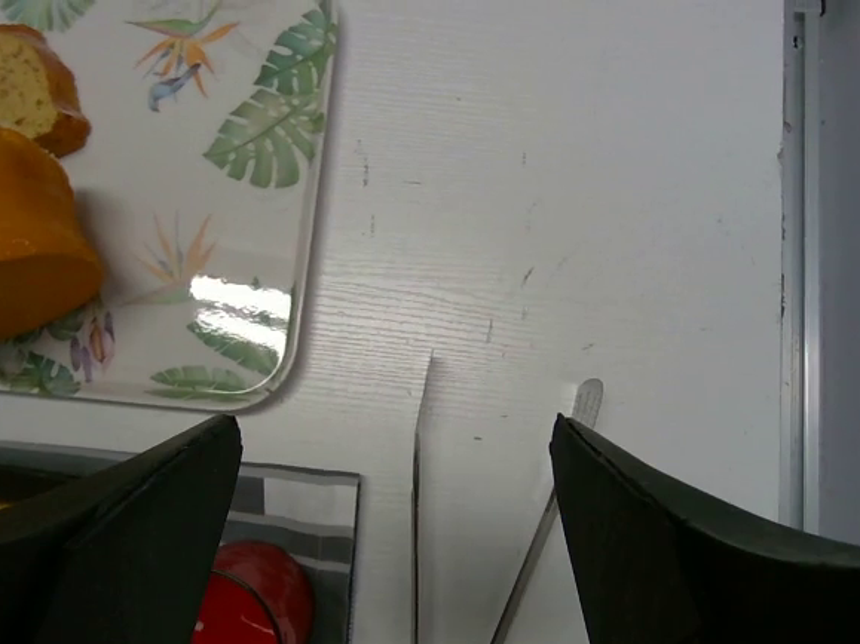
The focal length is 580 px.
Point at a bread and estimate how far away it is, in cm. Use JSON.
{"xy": [21, 266], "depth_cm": 29.4}
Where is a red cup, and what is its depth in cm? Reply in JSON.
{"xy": [256, 619], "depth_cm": 28.9}
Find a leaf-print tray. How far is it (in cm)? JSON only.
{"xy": [196, 174], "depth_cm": 38.4}
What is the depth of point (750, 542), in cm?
7.2
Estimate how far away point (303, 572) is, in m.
0.354
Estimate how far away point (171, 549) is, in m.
0.109
